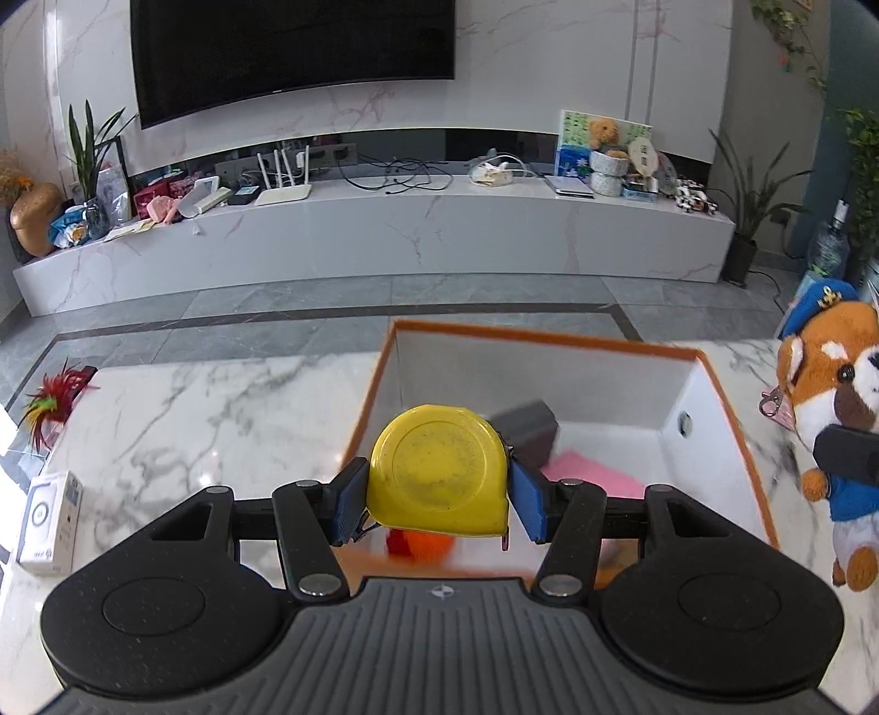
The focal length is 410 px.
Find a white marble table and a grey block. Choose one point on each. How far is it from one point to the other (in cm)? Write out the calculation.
White marble table: pixel (193, 418), depth ≈ 40.8 cm
Grey block: pixel (528, 432), depth ≈ 30.3 cm
Offset across the image ≈ 34.8 cm
Depth offset = 40.8 - 30.3 = 10.5 cm
Total distance = √(offset across the image² + depth offset²) = √(34.8² + 10.5²) = 36.3 cm
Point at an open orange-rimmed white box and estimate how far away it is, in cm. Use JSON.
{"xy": [709, 396], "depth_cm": 29.5}
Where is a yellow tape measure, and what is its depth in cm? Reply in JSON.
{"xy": [440, 468], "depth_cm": 12.8}
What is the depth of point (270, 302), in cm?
132.8
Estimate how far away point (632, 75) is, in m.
1.101
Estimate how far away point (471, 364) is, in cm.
35.9
